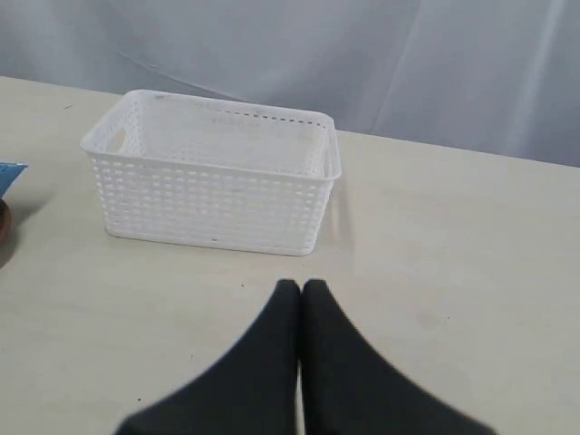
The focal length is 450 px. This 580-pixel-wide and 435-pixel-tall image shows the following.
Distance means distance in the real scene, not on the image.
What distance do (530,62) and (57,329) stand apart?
92.7 centimetres

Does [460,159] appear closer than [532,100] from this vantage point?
Yes

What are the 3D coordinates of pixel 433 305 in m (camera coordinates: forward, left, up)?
(0.389, -0.125, -0.092)

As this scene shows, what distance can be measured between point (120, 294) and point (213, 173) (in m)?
0.120

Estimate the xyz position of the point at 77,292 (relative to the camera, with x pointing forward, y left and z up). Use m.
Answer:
(0.352, 0.165, -0.072)

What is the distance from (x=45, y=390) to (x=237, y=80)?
2.766 ft

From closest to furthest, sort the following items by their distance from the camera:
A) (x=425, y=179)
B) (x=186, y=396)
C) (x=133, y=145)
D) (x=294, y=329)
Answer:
(x=186, y=396)
(x=294, y=329)
(x=133, y=145)
(x=425, y=179)

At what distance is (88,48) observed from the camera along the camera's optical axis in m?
1.027

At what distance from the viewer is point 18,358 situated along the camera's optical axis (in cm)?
29.9

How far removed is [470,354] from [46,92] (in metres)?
0.647

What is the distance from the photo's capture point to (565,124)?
0.943 m

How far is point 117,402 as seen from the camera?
282mm

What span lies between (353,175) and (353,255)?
0.161 meters

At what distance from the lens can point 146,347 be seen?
31.8 centimetres

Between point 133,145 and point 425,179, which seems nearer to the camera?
point 133,145

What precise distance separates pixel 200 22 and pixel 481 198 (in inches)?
27.76

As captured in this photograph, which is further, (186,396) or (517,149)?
(517,149)

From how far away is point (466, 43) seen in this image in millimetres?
888

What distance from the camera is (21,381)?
28.5 cm

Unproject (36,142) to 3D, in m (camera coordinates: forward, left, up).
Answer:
(0.536, 0.300, 0.068)

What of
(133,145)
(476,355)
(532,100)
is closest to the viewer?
(476,355)

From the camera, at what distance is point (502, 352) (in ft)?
1.167

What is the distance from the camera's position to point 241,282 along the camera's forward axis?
0.384 metres
